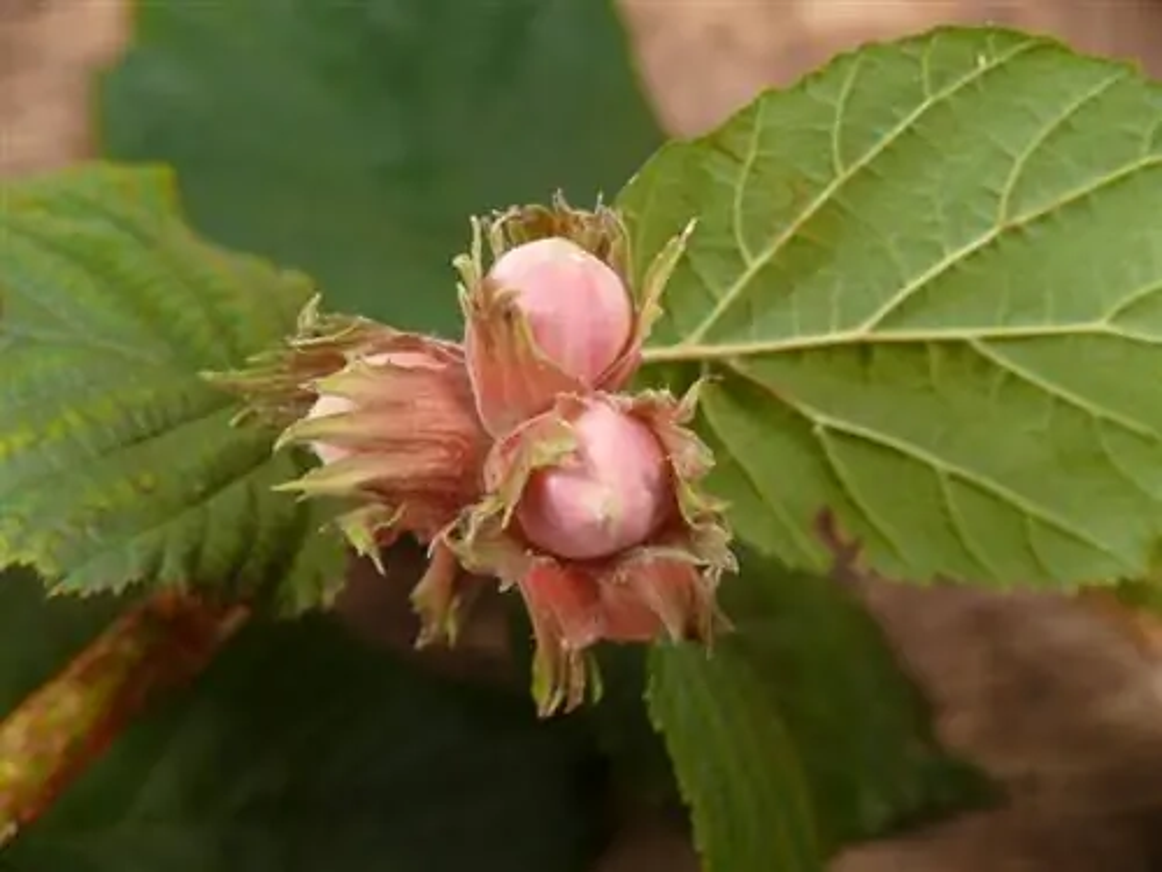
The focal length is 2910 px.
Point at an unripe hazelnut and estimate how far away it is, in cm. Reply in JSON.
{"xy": [598, 489], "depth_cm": 28.7}
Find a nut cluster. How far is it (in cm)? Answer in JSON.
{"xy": [524, 447], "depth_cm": 29.2}
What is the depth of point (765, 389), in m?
0.379
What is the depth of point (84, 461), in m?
0.362
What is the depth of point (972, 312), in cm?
36.7
